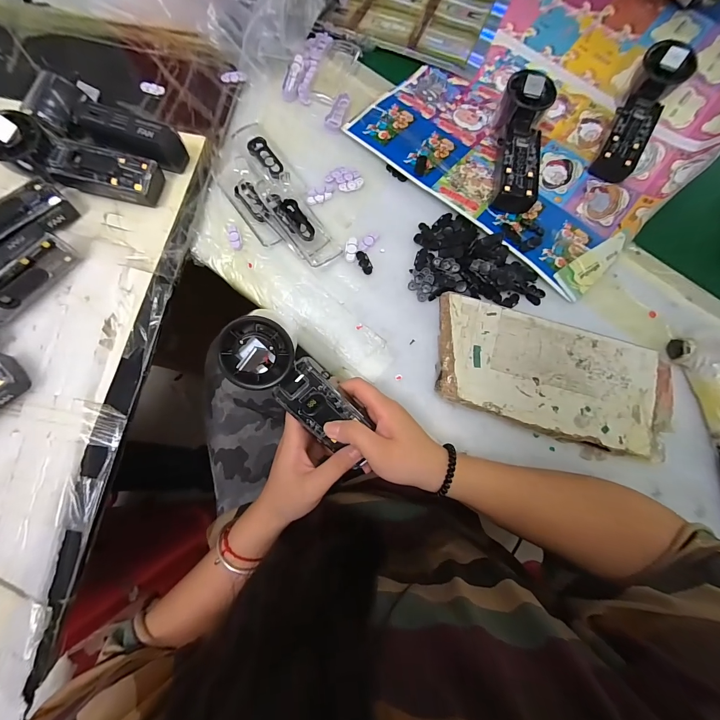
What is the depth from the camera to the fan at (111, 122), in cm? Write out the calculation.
Edge pixels: (29, 88), (186, 166)
True size across the line of sight ~ 19.2 cm
Apparent size = sqrt((186 - 29)**2 + (166 - 88)**2) = 175 px
Focal length ~ 330 px
Depth = focal length * true size / apparent size = 330 * 19.2 / 175 = 36.2 cm
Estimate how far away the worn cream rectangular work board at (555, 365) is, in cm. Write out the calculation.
Edge pixels: (438, 345), (672, 413)
True size across the line of sight ~ 24.6 cm
Apparent size = sqrt((672 - 438)**2 + (413 - 345)**2) = 244 px
Depth = focal length * true size / apparent size = 330 * 24.6 / 244 = 33.3 cm
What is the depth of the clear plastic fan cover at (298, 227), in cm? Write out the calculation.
Edge pixels: (263, 180), (326, 263)
True size across the line of sight ~ 11.7 cm
Apparent size = sqrt((326 - 263)**2 + (263 - 180)**2) = 104 px
Depth = focal length * true size / apparent size = 330 * 11.7 / 104 = 37.1 cm
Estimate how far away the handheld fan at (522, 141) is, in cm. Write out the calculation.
Edge pixels: (533, 69), (507, 214)
True size across the line of sight ~ 17.2 cm
Apparent size = sqrt((533 - 507)**2 + (214 - 69)**2) = 147 px
Depth = focal length * true size / apparent size = 330 * 17.2 / 147 = 38.6 cm
